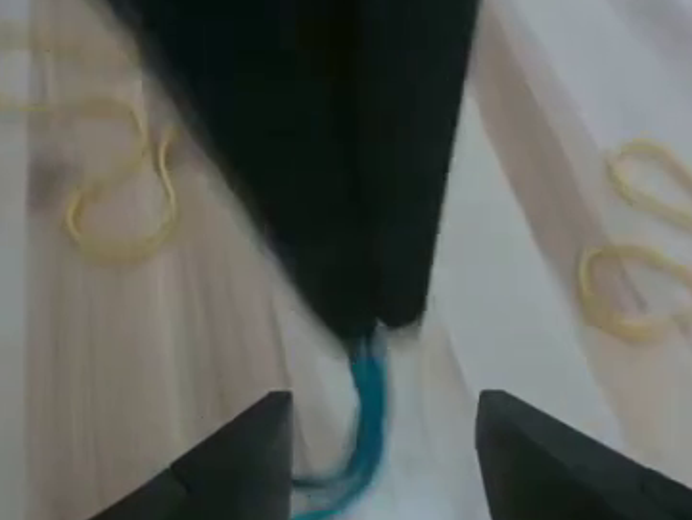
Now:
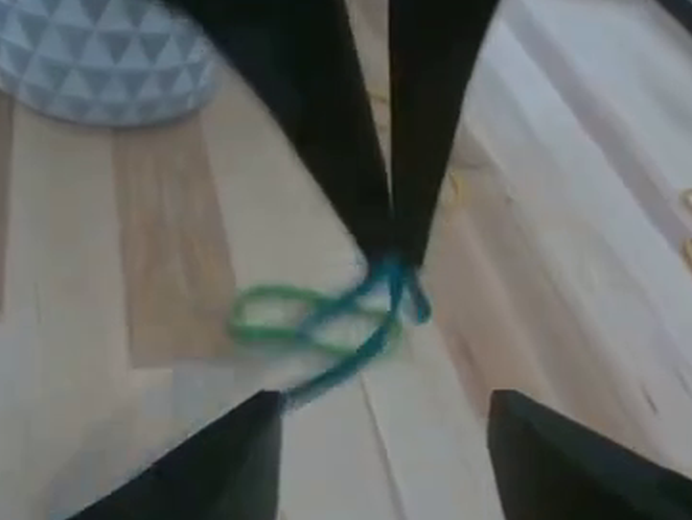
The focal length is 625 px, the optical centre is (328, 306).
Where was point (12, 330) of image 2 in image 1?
out of view
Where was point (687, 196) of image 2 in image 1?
[618, 162]
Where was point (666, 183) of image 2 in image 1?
[583, 137]
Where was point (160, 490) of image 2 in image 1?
on the gripper
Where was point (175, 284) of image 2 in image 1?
out of view
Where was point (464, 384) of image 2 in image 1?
out of view
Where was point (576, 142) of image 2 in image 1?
hidden
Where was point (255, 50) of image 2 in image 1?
moved
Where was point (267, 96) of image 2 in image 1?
moved
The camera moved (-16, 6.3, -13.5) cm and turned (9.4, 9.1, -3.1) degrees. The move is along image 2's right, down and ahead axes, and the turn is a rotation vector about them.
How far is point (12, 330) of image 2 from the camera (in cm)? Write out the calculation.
Same point in image 1: out of view, so can't triangulate
Estimated depth ≈ 22.9 cm
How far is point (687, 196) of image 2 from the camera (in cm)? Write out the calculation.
Same point in image 1: (618, 162)
Lens distortion: small
With the camera's turn undone = (618, 162) rotated by (-9.4, -9.1, 3.1) degrees = (504, 284)
Parallax in x = 504 − 687 = -183 px
Pixels from centre = 504 − 328 = 176 px
Depth = (focal length × move right − pixels from centre × move ahead) ÷ parallax = (625 × (-16) − 176 × (-13.5)) ÷ (-183) = (-10000 − (-2376)) ÷ (-183) = -7624 ÷ (-183) = 41.7 cm
